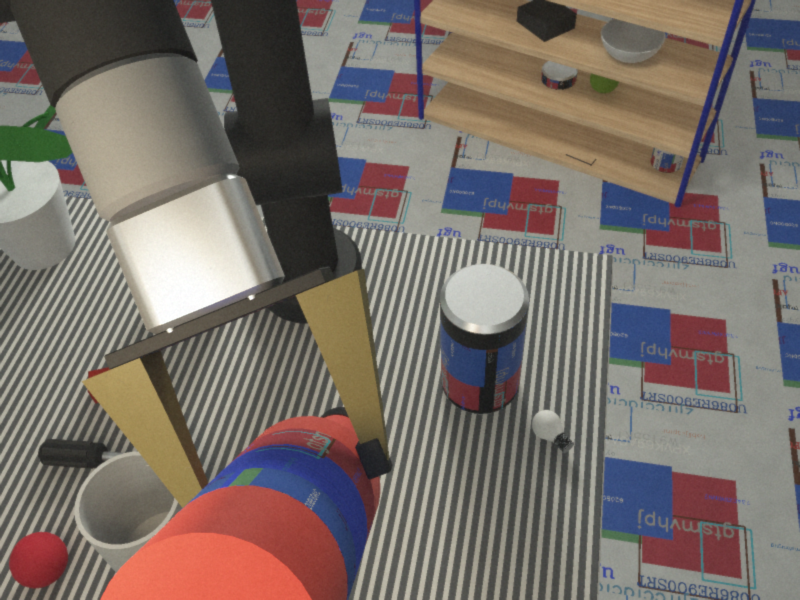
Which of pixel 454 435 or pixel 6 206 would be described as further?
pixel 6 206

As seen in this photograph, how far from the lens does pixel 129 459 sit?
572mm

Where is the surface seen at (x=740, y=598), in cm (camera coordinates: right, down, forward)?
(57.1, 50.0, 137.9)

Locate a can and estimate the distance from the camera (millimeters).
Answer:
[482,337], 596 millimeters

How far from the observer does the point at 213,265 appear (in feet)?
1.00

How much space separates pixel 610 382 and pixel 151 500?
1198mm

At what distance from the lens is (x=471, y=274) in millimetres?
622

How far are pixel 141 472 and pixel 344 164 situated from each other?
157.5 cm

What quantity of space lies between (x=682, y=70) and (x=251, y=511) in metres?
1.77

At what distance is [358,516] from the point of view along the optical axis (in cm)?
28.1

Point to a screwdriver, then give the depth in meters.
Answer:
[74,453], 0.658 meters

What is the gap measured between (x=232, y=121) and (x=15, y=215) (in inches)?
10.22

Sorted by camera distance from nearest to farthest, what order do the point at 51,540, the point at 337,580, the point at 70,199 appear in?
1. the point at 337,580
2. the point at 51,540
3. the point at 70,199

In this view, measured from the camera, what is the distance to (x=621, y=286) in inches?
71.01

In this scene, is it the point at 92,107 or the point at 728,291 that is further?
the point at 728,291

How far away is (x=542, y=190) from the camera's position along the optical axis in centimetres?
199.9

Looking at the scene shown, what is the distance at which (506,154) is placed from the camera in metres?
2.08

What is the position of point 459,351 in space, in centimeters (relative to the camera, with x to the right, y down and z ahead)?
(4.5, 3.9, 62.1)

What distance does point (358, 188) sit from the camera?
203.5cm
